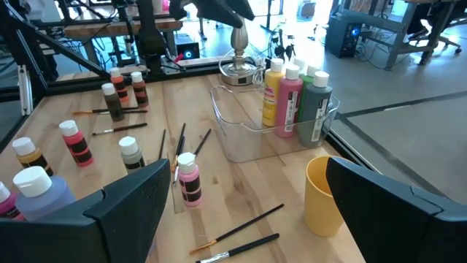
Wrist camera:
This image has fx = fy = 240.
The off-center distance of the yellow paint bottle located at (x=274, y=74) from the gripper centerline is 8.2cm to the right.
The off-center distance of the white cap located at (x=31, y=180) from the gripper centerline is 22.2cm to the left.
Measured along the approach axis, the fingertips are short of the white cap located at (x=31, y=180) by 11.6cm.
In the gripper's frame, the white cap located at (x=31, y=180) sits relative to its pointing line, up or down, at 8.0cm down.
